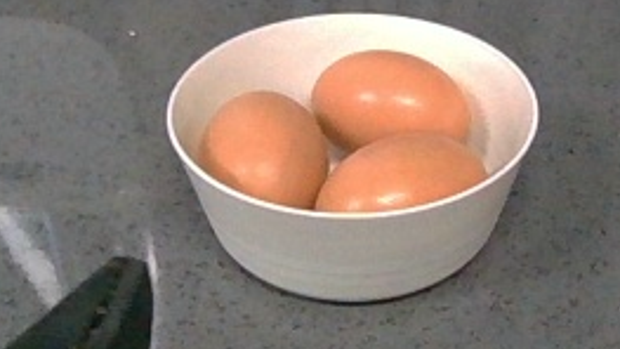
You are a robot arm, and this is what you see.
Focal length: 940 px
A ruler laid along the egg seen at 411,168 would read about five centimetres.
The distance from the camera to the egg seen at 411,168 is twenty-eight centimetres.
